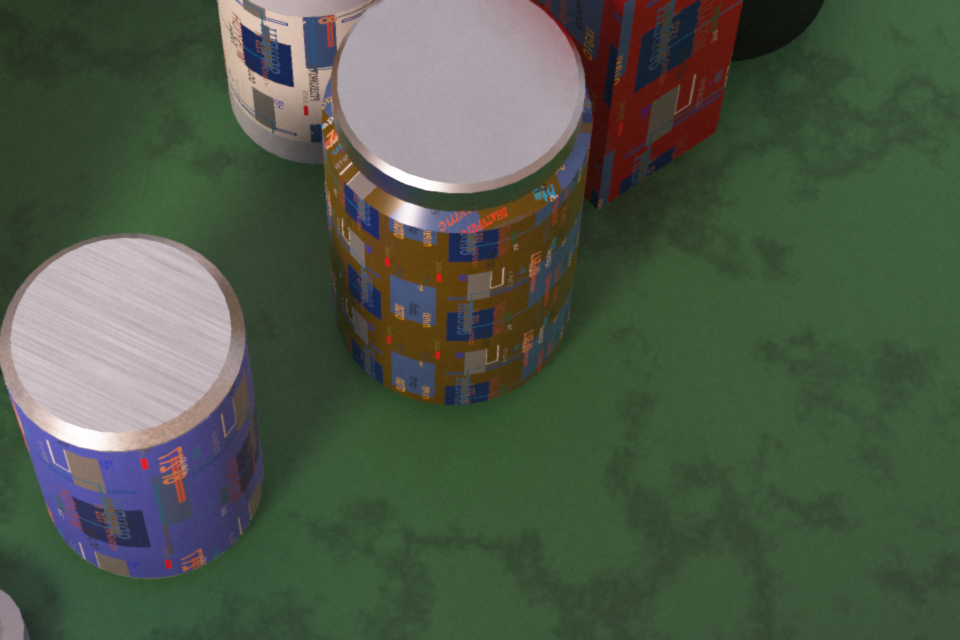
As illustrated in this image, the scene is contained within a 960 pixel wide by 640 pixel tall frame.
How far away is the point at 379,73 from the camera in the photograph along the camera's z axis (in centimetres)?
73.4

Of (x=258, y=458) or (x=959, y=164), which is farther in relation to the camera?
(x=959, y=164)

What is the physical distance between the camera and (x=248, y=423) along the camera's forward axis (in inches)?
30.18

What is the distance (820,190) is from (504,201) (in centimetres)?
19.9

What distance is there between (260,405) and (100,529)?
9.0cm

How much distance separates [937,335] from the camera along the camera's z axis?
862 millimetres

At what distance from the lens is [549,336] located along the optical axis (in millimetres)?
828

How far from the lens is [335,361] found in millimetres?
851

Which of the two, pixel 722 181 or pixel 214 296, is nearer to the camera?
pixel 214 296

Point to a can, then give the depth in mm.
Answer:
(136, 403), 720 mm

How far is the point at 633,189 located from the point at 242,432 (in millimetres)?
199

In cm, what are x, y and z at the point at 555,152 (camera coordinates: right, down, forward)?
(2.2, -5.0, 72.5)

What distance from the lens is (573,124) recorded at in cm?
72.9

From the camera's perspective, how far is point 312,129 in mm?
868

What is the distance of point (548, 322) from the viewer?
81.6cm

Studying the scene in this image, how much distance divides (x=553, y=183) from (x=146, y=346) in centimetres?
13.2

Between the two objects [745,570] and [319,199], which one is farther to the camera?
[319,199]

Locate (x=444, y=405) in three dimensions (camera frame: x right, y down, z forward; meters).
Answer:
(-0.012, 0.030, 0.845)
